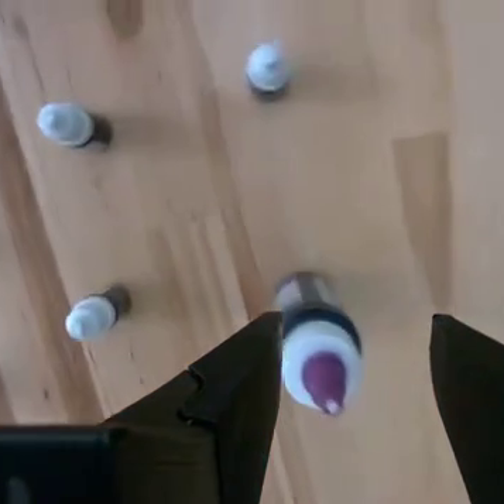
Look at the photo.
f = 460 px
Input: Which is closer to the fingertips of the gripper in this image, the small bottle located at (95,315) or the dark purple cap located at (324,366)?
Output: dark purple cap
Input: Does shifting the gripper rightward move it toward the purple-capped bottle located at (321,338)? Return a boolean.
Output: false
